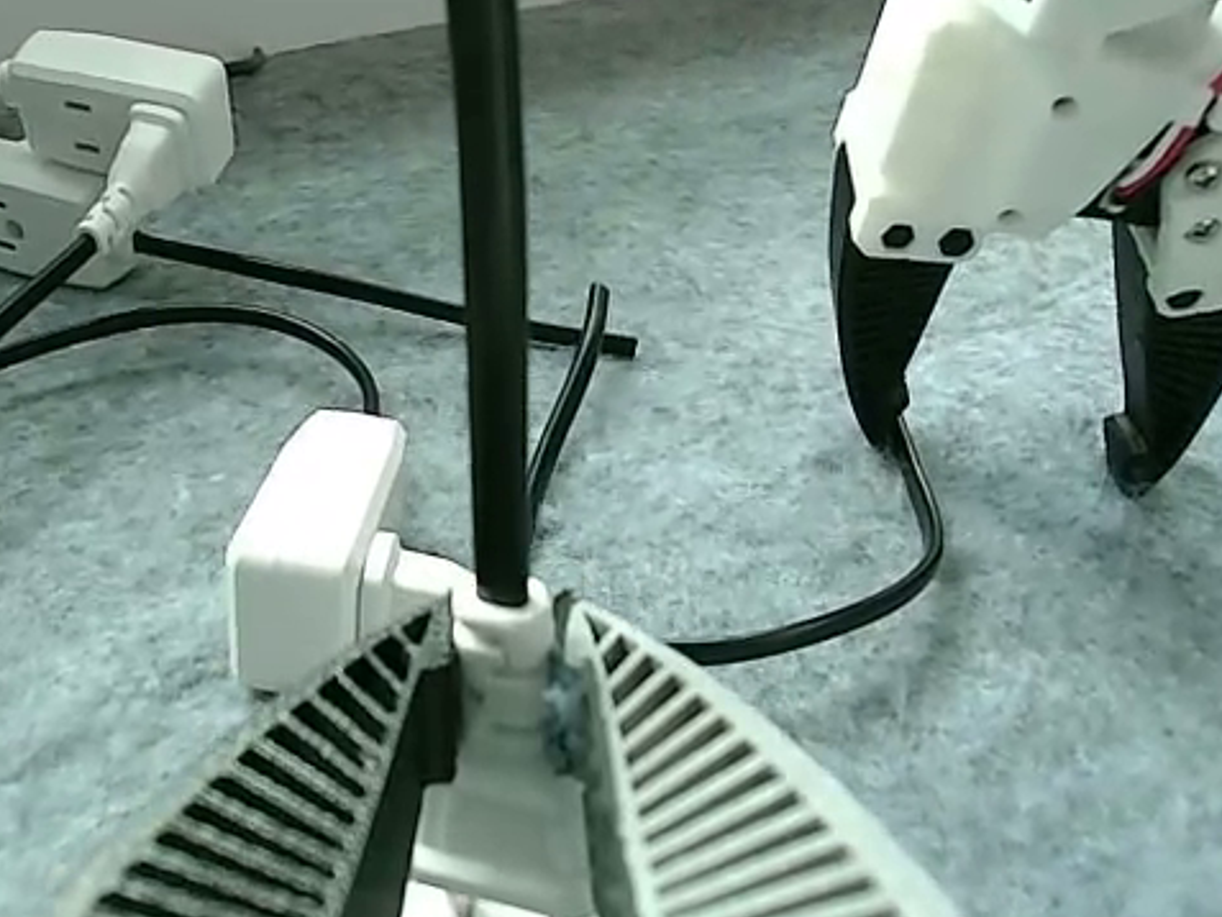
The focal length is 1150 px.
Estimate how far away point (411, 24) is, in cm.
50.0
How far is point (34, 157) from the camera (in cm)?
29.9
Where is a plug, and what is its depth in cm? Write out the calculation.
Pixel: (75, 85)
Endpoints: (107, 172), (124, 40)
Size in the image = √((124 - 107)² + (172 - 40)²) = 133 px
True size ≈ 3.2 cm
Distance = focal length × true size / size in the image = 1150 × 3.2 / 133 = 27.7 cm
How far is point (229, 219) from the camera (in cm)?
33.8
